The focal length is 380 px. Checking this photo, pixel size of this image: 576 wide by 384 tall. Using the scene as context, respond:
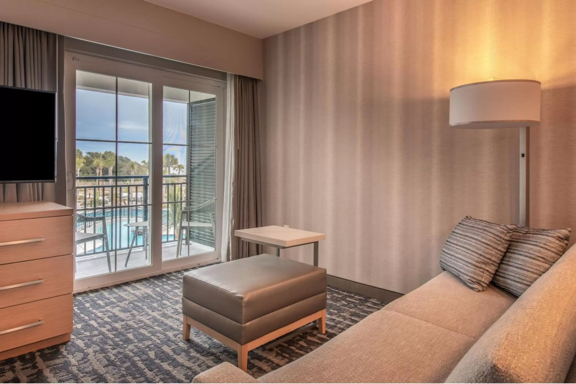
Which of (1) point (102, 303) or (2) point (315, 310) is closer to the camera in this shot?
(2) point (315, 310)

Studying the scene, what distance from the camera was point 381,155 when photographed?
351 centimetres

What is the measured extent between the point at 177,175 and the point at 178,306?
159 centimetres

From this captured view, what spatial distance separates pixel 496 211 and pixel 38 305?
3.25 meters

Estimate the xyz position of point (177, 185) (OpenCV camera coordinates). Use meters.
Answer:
(-1.25, -0.07, 4.26)

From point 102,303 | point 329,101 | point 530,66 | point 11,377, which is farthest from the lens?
point 329,101

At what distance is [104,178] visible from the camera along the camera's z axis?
365 centimetres

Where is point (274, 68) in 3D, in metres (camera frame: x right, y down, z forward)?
(-0.16, -1.49, 4.52)

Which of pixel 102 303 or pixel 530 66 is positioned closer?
pixel 530 66

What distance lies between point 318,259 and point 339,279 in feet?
1.22

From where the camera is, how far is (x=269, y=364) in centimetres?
228

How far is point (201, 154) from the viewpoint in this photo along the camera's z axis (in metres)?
4.47

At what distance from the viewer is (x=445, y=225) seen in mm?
3119

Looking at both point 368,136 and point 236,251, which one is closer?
point 368,136

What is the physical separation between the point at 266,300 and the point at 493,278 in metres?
1.39

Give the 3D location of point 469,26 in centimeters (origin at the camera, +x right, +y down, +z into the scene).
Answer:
(142, -129, 295)

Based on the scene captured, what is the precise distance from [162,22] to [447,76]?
2702mm

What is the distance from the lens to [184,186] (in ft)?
14.2

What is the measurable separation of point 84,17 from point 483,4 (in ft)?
10.6

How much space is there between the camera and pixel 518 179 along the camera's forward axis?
275cm

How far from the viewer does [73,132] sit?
11.1 feet

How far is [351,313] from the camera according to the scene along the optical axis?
123 inches

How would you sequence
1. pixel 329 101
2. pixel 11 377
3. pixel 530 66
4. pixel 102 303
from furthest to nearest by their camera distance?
pixel 329 101, pixel 102 303, pixel 530 66, pixel 11 377
